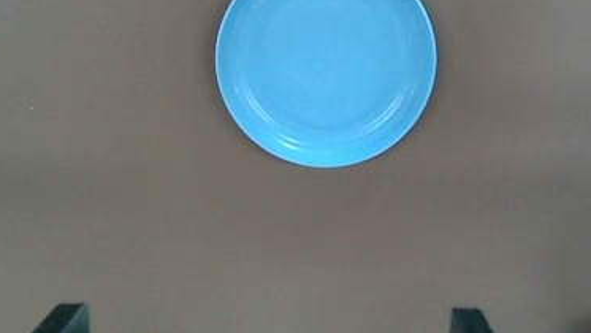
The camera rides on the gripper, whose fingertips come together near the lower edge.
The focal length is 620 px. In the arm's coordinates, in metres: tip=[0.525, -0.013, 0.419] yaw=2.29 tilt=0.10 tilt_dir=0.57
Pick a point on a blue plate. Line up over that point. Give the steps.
Blue plate: at (324, 40)
Going straight down, the gripper lands at: (306, 66)
Offset right in the image ≈ 0.016 m
Offset up in the image ≈ 0.024 m
Image right, in the arm's axes = (cos(yaw), sin(yaw)) = (cos(2.29), sin(2.29)) = (-0.659, 0.752)
Image up, in the arm's axes = (-sin(yaw), cos(yaw)) = (-0.752, -0.659)
Move = offset right · image right + offset up · image up = 0.016 · (-0.659, 0.752) + 0.024 · (-0.752, -0.659) = (-0.029, -0.004) m
New position = tip + move = (0.525, -0.013) + (-0.029, -0.004) = (0.496, -0.017) m
Length of the move = √((-0.029)² + (-0.004)²) = 0.029 m
Lined up already (within 0.02 m)? 0.029 ≥ 0.02, so no
